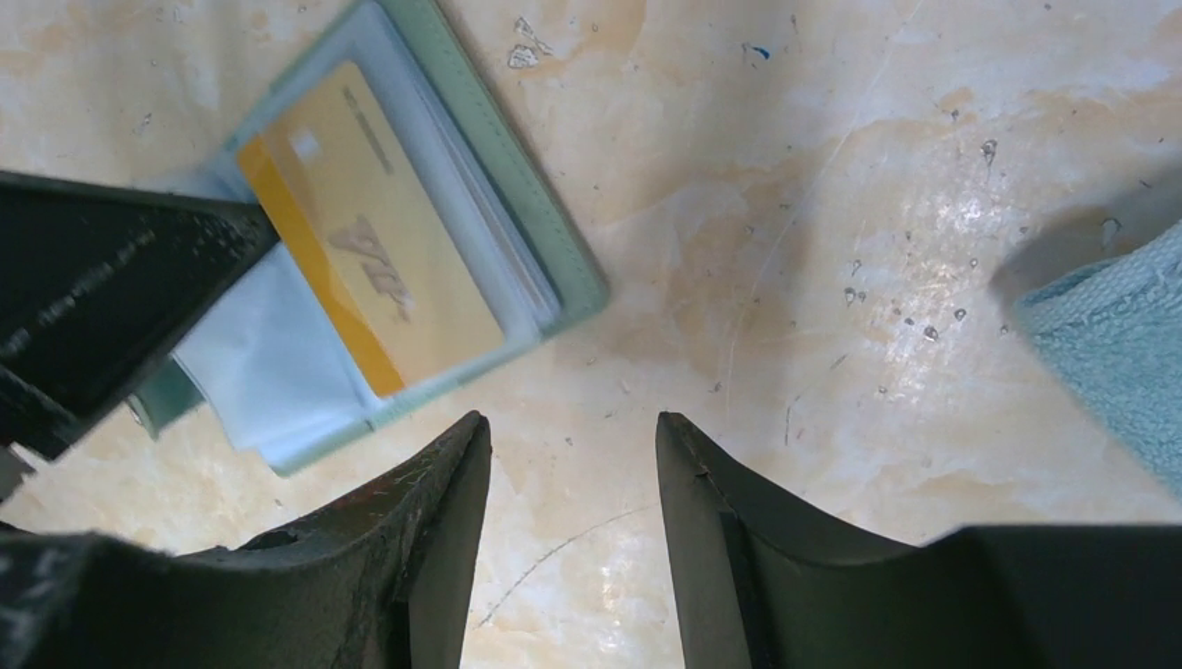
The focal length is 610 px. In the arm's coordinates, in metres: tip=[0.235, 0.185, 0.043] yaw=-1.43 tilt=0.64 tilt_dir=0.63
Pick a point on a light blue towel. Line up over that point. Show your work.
Light blue towel: at (1101, 319)
Spot straight below the gripper: (612, 376)
Gap right in the image ≈ 0.104 m
Gap up in the image ≈ 0.035 m
Image right, in the arm's axes = (cos(yaw), sin(yaw)) = (cos(-1.43), sin(-1.43)) = (0.140, -0.990)
Image up, in the arm's axes = (-sin(yaw), cos(yaw)) = (0.990, 0.140)
Move = gap right × image right + gap up × image up = 0.104 × (0.140, -0.990) + 0.035 × (0.990, 0.140) = (0.049, -0.098) m
Goal = tip + move = (0.235, 0.185) + (0.049, -0.098) = (0.284, 0.087) m
Length of the move = √(0.049² + (-0.098)²) = 0.110 m
Lined up already (within 0.02 m)? 0.110 ≥ 0.02, so no
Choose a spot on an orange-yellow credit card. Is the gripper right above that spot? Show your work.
Orange-yellow credit card: at (326, 166)
Spot straight below the gripper: (612, 376)
Gap right in the image ≈ -0.084 m
Gap up in the image ≈ 0.058 m
Image right, in the arm's axes = (cos(yaw), sin(yaw)) = (cos(-1.43), sin(-1.43)) = (0.140, -0.990)
Image up, in the arm's axes = (-sin(yaw), cos(yaw)) = (0.990, 0.140)
Move = gap right × image right + gap up × image up = -0.084 × (0.140, -0.990) + 0.058 × (0.990, 0.140) = (0.046, 0.091) m
Goal = tip + move = (0.235, 0.185) + (0.046, 0.091) = (0.281, 0.276) m
Length of the move = √(0.046² + 0.091²) = 0.102 m
Lined up (within 0.02 m)? 0.102 ≥ 0.02, so no
